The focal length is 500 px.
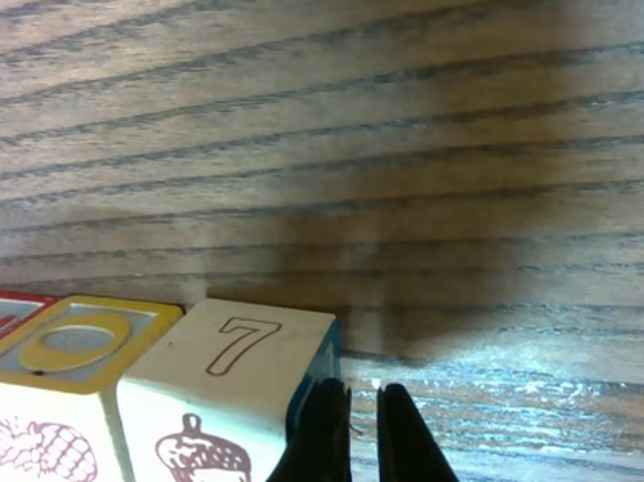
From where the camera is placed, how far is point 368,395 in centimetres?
11.1

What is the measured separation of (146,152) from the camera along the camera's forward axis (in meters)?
0.103

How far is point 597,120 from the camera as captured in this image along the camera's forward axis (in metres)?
0.075

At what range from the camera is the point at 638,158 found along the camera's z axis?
0.075 metres

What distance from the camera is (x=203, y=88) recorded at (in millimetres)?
94

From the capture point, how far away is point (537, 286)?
8.9cm

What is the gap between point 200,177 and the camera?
4.00 inches

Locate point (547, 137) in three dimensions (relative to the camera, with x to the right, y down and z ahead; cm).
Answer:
(3.7, -1.7, 7.8)

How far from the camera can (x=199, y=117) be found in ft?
0.316

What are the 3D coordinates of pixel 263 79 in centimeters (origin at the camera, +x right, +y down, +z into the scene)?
(-1.0, -2.9, 8.9)

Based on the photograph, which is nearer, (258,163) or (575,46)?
(575,46)

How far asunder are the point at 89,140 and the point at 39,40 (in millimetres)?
20

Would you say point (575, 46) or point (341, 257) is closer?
point (575, 46)

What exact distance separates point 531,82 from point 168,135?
0.067 metres

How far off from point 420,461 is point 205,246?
63 millimetres

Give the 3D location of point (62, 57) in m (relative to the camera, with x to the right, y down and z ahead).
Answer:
(-0.049, -0.035, 0.100)

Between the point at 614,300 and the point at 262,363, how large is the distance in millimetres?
65

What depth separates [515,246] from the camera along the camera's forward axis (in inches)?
3.44

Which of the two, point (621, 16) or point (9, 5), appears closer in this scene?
point (621, 16)

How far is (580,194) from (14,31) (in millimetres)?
109
